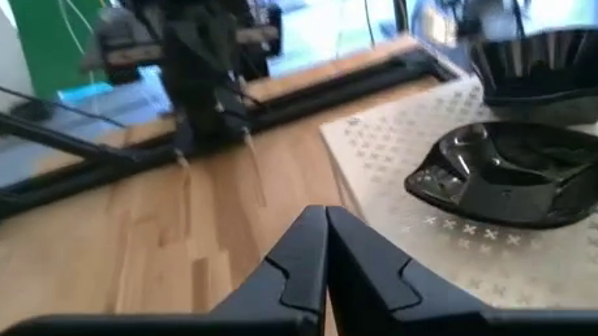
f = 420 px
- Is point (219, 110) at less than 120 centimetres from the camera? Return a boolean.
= true
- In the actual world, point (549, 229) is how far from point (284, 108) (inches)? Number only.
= 19.8
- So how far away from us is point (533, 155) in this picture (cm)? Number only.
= 24.1
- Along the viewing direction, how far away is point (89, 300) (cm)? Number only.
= 47.8
